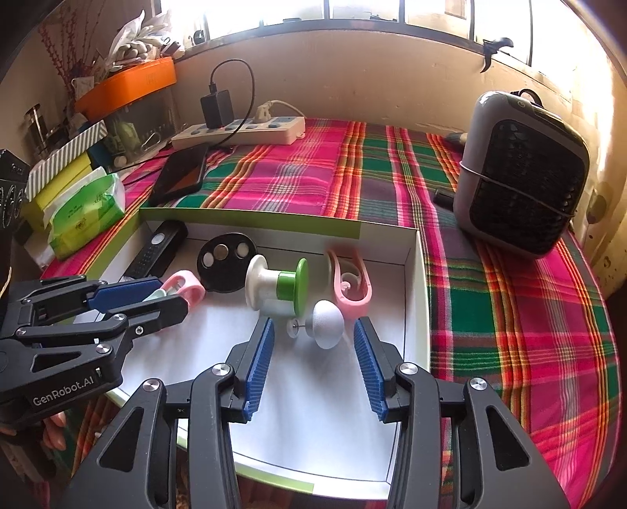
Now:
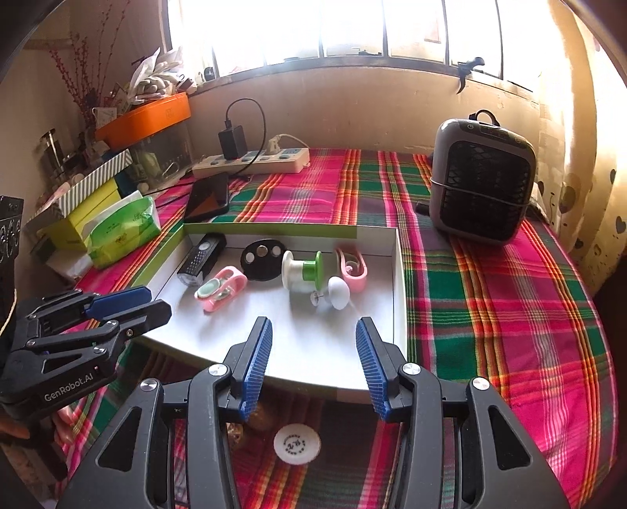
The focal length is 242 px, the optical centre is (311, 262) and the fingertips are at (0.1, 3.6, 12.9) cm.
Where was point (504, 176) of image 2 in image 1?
[553, 175]
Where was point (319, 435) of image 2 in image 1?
out of view
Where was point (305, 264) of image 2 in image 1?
[280, 278]
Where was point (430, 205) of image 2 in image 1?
[457, 198]
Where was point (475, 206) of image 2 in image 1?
[514, 207]
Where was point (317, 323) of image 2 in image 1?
[295, 363]
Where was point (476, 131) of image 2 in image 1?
[527, 111]
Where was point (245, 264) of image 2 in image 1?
[202, 268]
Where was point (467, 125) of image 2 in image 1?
[517, 101]
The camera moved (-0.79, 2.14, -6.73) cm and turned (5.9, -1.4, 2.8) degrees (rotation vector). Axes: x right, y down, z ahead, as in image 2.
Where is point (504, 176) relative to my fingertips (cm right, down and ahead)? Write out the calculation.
Same point in image 1: (553, 175)
Lens distortion: too large to triangulate
Depth by eye ~ 16.9 cm
Right of the camera ~ 19.0 cm
Down from the camera ~ -8.5 cm
From the fingertips = (right, down, depth) - fingertips = (19.0, -8.5, 16.9) - (0.1, 3.6, 12.9) = (18.9, -12.1, 4.0) cm
Would the fingertips close on that exact spot? no
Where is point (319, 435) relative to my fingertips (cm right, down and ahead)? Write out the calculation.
Same point in image 1: out of view, so can't triangulate
Depth by eye ~ 12.4 cm
Right of the camera ~ 0.5 cm
Down from the camera ~ 10.9 cm
From the fingertips = (right, down, depth) - fingertips = (0.5, 10.9, 12.4) - (0.1, 3.6, 12.9) = (0.4, 7.3, -0.5) cm
Would the fingertips close on that exact spot? no
